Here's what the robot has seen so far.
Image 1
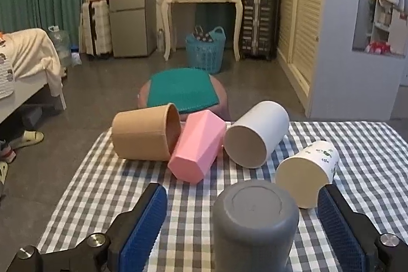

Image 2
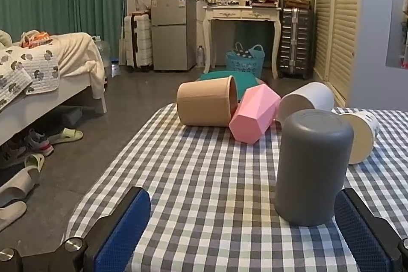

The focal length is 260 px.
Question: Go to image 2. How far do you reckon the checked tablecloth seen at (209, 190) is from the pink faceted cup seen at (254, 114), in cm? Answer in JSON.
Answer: {"value_cm": 14}

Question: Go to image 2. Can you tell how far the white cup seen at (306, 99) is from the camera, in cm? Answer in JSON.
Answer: {"value_cm": 39}

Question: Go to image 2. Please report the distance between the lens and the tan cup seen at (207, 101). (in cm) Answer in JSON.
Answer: {"value_cm": 40}

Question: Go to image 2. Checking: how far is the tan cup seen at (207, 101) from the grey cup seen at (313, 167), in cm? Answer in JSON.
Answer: {"value_cm": 23}

